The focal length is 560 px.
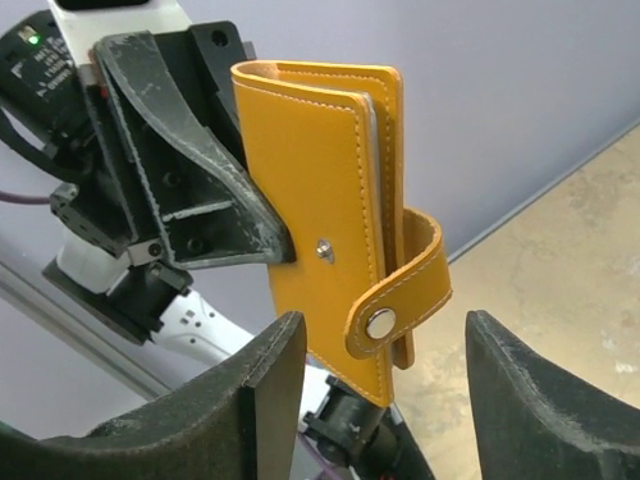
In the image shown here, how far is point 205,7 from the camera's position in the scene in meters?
0.682

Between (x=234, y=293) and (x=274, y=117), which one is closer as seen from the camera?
(x=274, y=117)

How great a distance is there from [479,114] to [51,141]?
65.2 cm

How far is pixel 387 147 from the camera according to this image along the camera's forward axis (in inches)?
5.92

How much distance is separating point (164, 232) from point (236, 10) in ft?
1.701

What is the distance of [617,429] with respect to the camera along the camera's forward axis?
0.214 ft

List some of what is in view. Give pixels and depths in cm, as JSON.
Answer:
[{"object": "card holder", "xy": [318, 191], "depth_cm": 17.4}]

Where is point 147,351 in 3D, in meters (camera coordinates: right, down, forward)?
(-0.253, 0.167, 0.859)

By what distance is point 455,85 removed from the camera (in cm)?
79.5

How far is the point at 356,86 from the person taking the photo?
0.161 metres

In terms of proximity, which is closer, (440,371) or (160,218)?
(160,218)

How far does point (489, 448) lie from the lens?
0.354 ft

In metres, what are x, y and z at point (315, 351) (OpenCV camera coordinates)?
(-0.001, 0.043, 0.213)

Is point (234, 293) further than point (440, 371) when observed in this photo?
Yes

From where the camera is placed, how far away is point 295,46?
72.3cm

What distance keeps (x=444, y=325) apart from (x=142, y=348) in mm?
447

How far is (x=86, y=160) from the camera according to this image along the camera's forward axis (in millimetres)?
338

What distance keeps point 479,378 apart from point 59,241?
737 mm
